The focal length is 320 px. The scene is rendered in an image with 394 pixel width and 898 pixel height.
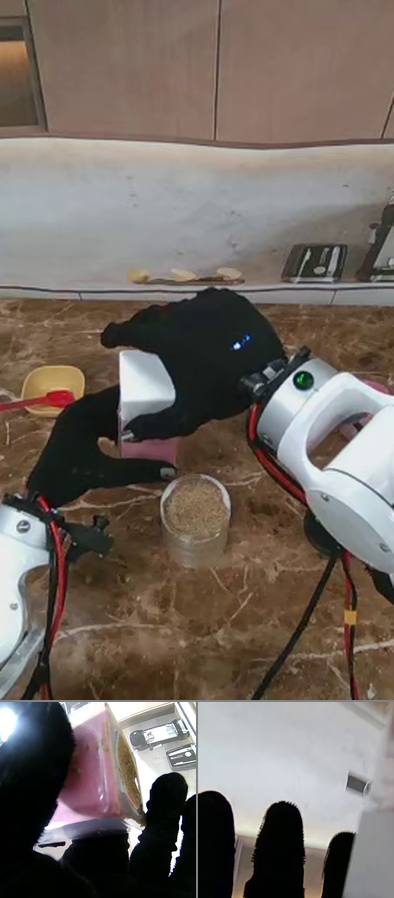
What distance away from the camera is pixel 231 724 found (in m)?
0.516

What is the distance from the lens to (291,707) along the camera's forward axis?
59.4 centimetres

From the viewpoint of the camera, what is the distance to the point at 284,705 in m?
0.586

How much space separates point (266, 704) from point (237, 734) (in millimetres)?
83

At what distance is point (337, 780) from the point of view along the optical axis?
625 millimetres

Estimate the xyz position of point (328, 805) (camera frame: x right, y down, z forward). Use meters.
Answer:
(0.063, 0.010, 0.608)

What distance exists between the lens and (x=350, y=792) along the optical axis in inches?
25.40

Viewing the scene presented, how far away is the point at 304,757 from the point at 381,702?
0.859 feet

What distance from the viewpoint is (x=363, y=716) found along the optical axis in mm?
716

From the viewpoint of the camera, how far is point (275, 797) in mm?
546

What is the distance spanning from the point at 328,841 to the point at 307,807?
0.254ft

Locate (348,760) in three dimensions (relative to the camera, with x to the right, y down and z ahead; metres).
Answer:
(0.109, -0.078, 0.656)

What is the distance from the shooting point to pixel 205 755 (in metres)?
0.484

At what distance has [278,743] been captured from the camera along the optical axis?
1.842ft

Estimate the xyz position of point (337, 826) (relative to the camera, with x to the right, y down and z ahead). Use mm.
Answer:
(82, 53, 619)
